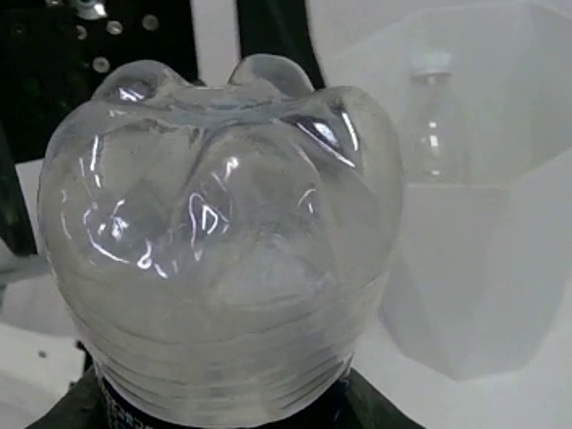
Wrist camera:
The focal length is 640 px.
Q: Find the distance between the bin at pixel column 503, row 264 and the camera.
A: About 469 mm
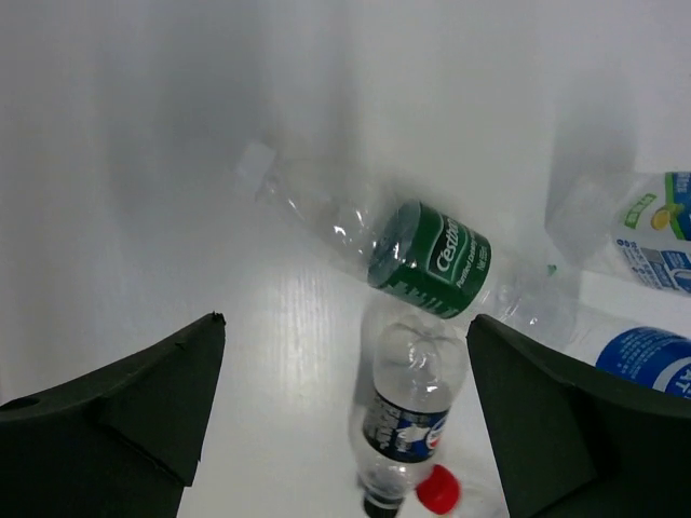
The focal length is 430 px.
Q: Find the distance between the green-labelled bottle at pixel column 432, row 259 and the camera.
A: About 252 mm
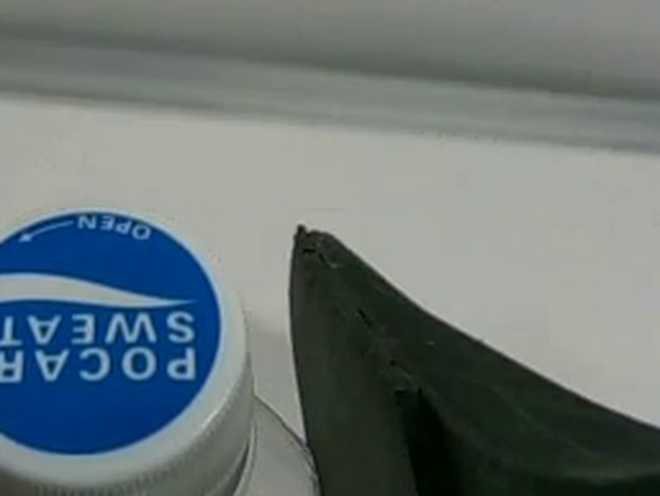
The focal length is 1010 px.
Q: Find the distance between point column 276, row 98 and the camera.
A: About 743 mm
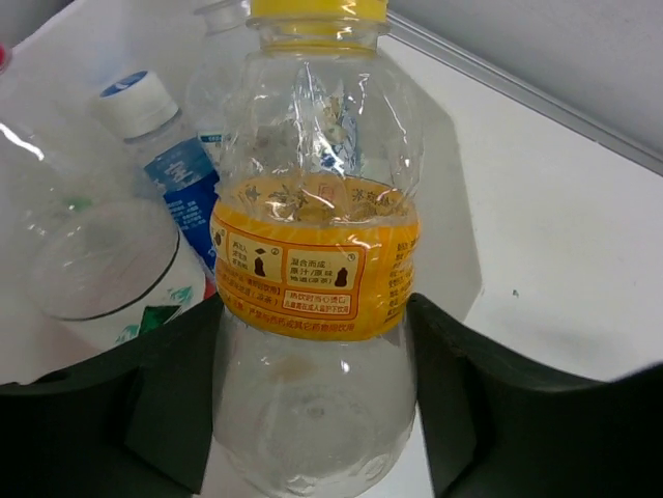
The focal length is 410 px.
Q: Find the distance between the blue-labelled bottle at pixel column 171, row 176 and the camera.
A: About 199 mm
